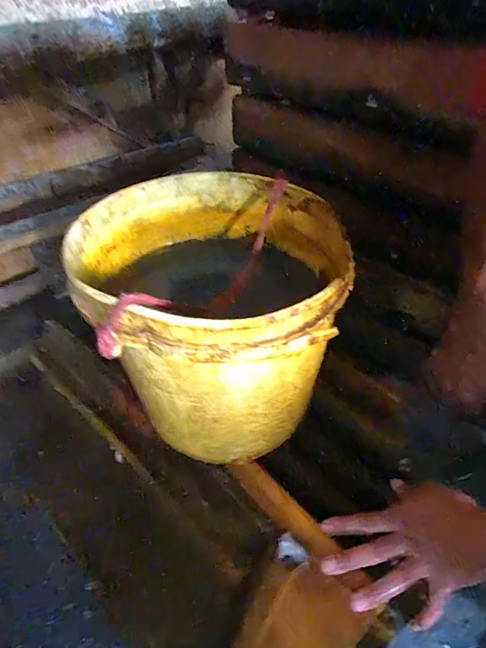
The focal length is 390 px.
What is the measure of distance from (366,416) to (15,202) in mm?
1006

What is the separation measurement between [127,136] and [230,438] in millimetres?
1007

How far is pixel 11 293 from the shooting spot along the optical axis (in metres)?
1.13

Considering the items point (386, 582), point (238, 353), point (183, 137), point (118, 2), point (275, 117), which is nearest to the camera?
point (238, 353)

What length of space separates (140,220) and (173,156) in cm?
94.1

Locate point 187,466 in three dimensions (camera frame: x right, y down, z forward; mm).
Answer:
(-73, 188, 511)

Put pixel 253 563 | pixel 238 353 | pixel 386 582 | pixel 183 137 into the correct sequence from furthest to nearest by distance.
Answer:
1. pixel 183 137
2. pixel 253 563
3. pixel 386 582
4. pixel 238 353

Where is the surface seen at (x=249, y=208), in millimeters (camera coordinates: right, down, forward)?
(8, -137, 463)

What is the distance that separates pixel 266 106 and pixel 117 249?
35.9cm

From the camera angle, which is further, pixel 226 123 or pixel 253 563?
pixel 226 123

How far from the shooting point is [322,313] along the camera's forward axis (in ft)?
1.03

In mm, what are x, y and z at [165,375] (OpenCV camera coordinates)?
(-71, 47, 356)

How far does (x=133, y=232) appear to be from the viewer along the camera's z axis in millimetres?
453

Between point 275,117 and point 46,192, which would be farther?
point 46,192

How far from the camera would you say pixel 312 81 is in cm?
59.4

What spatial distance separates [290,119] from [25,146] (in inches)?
32.05

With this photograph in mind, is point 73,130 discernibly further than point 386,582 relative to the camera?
Yes

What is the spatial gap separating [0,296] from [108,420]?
76.8 centimetres

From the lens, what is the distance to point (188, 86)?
102.7cm

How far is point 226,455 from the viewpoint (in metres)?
0.45

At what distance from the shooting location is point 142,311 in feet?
0.96

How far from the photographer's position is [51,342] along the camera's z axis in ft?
2.14

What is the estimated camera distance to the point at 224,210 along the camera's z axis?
0.47 m
